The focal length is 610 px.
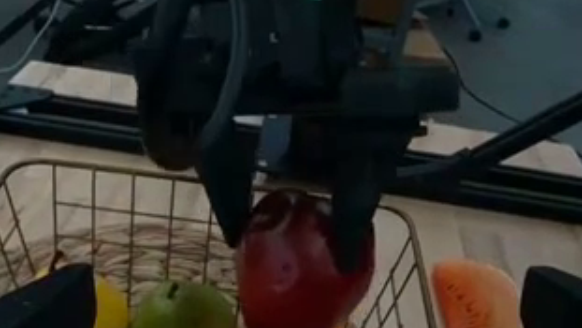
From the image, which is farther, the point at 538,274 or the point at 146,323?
the point at 146,323

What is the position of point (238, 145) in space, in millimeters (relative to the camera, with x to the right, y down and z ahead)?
(-31, -11, 359)

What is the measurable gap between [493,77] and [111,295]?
306.4 cm

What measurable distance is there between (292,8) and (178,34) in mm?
64

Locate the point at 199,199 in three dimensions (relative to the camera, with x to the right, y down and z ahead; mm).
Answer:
(-96, 37, 630)

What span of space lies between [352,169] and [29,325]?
0.225 metres

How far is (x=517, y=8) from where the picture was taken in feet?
13.929

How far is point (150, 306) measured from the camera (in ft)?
1.230

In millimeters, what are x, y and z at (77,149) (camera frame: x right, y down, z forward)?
(-241, -17, 675)

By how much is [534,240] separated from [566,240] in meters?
0.039

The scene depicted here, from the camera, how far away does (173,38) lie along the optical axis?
0.255 m

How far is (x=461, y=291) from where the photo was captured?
53.6cm

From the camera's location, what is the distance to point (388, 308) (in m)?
0.539

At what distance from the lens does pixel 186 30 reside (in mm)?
256

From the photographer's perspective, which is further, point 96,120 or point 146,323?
point 96,120

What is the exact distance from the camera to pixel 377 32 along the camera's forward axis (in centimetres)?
252.2

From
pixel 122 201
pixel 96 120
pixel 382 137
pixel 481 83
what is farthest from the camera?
pixel 481 83

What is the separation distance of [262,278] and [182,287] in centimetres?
8.4

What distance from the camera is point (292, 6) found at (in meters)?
0.293

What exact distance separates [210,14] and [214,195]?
0.410ft

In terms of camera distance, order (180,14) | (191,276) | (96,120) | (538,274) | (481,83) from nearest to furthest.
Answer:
(538,274), (180,14), (191,276), (96,120), (481,83)

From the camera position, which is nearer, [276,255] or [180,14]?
[180,14]

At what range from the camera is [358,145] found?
0.942 ft
